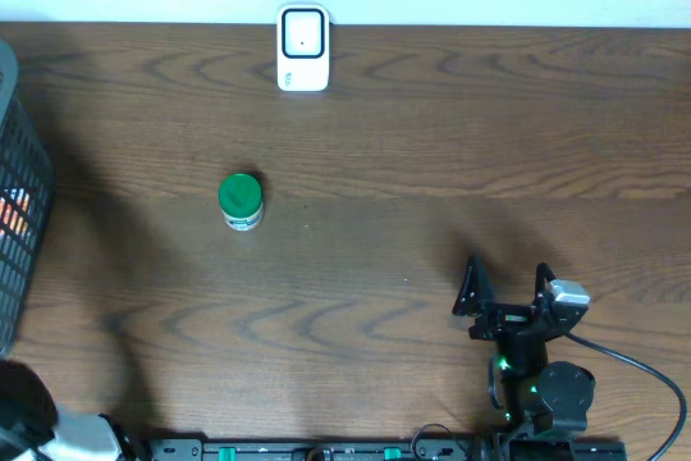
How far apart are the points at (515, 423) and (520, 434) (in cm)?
3.6
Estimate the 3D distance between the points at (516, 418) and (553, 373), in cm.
9.1
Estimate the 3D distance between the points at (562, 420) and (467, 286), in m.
0.21
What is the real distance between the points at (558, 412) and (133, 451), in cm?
48.3
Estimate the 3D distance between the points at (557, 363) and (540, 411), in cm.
5.5
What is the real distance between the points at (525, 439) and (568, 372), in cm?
11.2
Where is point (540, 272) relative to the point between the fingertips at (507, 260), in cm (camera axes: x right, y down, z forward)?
4.6, 1.5, 0.7
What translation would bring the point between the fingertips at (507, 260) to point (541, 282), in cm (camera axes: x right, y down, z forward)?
4.8, 2.9, 0.6
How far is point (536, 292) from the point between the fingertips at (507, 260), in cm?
6.1
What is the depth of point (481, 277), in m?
0.71
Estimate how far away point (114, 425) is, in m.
0.72
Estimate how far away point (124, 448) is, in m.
0.70
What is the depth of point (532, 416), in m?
0.63
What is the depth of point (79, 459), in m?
0.59
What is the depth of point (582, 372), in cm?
59.9
